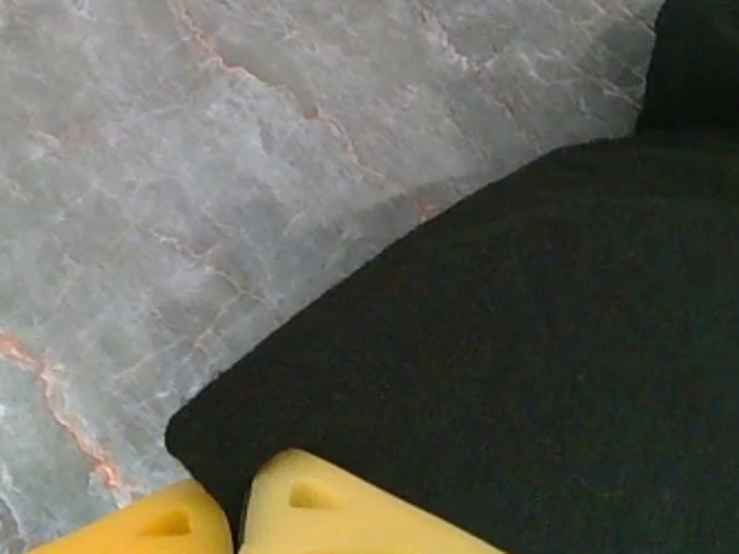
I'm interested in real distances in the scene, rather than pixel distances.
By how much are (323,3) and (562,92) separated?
8.2 cm

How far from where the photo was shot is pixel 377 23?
0.28 metres

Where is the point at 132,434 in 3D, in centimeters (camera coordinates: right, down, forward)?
(-7.5, 5.0, 27.5)

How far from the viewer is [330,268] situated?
282 millimetres

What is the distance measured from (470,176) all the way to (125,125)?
0.11 m

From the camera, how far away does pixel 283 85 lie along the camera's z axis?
277 mm

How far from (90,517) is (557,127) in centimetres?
19.4

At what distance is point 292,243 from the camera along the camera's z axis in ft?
0.92

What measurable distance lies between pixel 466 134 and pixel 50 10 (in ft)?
0.46

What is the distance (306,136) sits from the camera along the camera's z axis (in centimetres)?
27.9

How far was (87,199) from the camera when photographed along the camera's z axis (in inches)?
10.61

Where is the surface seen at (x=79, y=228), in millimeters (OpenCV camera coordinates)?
(-92, -15, 269)

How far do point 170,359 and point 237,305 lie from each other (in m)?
0.03

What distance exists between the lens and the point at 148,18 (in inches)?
10.62

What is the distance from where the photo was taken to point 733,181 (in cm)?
25.4

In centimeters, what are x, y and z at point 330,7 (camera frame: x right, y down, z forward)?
(-1.2, -8.7, 27.8)

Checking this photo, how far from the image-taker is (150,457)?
0.28 metres

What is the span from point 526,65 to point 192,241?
4.79 inches
